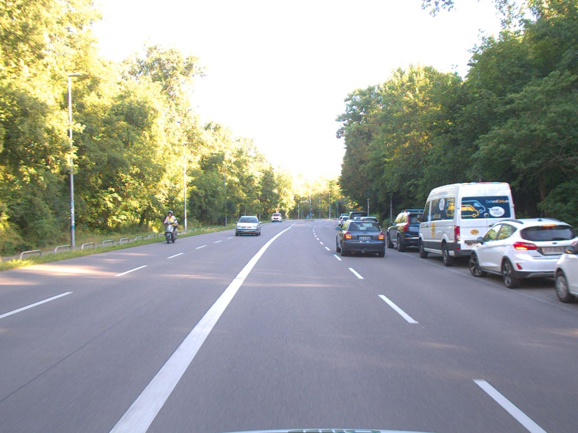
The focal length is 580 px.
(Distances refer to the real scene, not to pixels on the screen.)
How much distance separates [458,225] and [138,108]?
1443 inches

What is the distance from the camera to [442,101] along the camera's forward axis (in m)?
26.6

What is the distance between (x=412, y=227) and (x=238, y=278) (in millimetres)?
13487

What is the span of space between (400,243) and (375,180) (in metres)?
31.3

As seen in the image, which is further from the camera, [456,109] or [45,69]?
[456,109]

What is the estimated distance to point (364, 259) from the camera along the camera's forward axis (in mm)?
20543

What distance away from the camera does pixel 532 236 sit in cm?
1266

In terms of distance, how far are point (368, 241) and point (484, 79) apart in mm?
9965

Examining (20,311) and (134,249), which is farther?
(134,249)

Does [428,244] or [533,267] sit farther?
[428,244]

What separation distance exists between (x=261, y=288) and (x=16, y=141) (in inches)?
559

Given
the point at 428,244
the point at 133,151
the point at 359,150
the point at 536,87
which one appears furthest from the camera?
the point at 359,150

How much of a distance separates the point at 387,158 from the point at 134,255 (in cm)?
3254

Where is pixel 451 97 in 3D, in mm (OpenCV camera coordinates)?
(7593, -5316, 27117)

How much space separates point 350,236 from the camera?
2149 cm

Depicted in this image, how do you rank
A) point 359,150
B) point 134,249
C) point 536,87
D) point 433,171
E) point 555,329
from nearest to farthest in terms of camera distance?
point 555,329 → point 536,87 → point 134,249 → point 433,171 → point 359,150

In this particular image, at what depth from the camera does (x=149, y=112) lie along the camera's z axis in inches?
1915

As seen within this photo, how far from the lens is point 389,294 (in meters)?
11.3

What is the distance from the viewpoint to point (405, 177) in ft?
144

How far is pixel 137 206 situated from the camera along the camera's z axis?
53669 mm

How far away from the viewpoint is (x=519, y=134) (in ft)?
62.3

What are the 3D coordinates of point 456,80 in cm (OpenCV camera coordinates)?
(742, -574, 2558)

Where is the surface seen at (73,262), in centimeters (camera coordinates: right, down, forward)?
(-661, 136, 1807)
